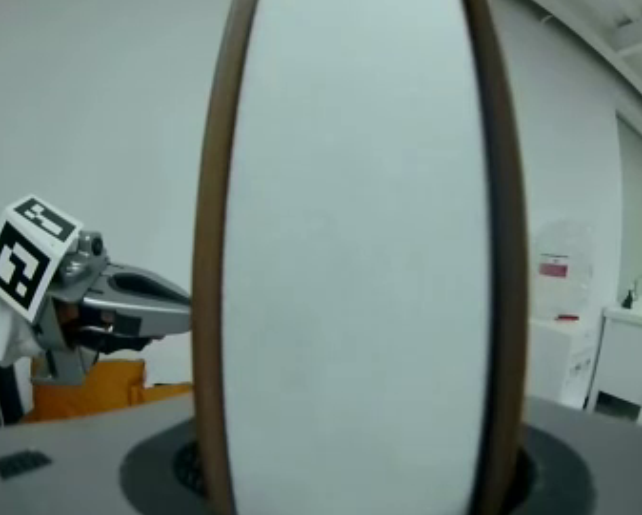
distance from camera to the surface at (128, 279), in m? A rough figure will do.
0.27 metres
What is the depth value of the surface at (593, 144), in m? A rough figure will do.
1.37 metres
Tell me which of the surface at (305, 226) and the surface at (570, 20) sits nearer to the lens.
The surface at (305, 226)
